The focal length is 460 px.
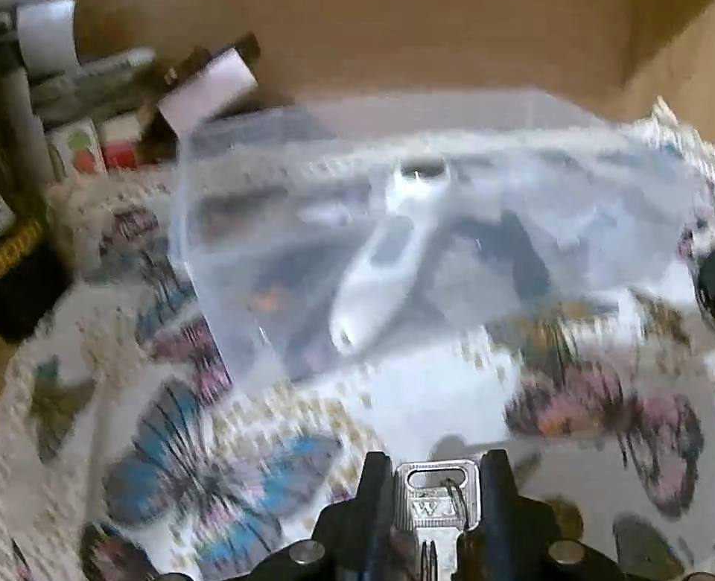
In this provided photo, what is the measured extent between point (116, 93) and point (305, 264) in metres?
0.218

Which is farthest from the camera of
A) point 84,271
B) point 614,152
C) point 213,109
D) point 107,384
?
point 213,109

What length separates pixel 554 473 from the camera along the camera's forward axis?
0.149m

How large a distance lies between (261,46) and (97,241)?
0.217m

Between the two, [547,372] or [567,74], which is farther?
[567,74]

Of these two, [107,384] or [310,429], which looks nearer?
[310,429]

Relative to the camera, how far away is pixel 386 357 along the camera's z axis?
200 mm

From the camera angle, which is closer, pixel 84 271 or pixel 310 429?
pixel 310 429

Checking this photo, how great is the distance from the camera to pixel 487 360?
0.638 ft

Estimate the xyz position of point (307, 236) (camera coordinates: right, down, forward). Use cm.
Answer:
(-1.6, -1.8, 14.9)

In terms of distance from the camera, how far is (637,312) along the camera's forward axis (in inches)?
8.45

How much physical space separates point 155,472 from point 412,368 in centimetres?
11.8

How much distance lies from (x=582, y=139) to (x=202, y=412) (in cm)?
28.3

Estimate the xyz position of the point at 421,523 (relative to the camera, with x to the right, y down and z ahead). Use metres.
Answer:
(0.015, 0.061, 0.108)

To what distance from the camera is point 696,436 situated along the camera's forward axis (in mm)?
150

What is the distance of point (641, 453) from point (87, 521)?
0.729 feet

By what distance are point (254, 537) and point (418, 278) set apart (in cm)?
11.5

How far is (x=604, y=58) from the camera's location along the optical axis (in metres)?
0.441

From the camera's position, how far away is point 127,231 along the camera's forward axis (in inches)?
11.49

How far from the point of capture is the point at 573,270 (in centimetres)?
20.9

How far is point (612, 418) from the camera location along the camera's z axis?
0.164 metres

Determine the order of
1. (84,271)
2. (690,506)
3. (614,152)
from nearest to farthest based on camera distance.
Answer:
(690,506) < (614,152) < (84,271)

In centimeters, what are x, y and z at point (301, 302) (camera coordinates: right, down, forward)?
(-2.1, 0.4, 16.6)
